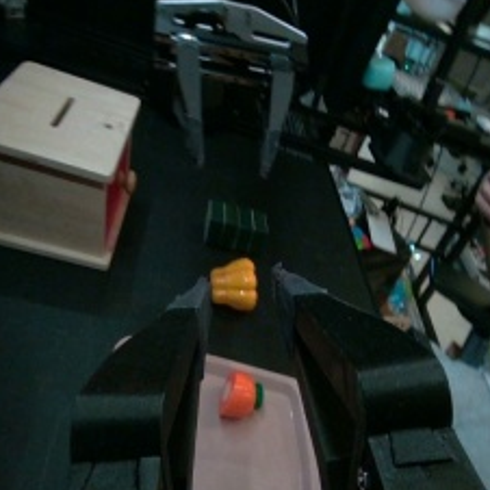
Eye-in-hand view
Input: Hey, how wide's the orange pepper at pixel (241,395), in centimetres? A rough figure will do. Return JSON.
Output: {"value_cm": 4}
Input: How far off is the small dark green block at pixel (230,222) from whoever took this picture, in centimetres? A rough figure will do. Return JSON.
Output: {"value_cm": 47}
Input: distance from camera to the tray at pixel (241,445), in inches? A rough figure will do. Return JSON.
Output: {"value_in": 13}
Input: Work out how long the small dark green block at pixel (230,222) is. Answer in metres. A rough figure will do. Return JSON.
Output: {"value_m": 0.09}
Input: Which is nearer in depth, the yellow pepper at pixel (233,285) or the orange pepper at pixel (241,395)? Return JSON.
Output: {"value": "orange pepper"}
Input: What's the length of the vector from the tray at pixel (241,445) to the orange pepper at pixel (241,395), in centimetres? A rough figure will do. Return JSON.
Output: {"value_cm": 4}
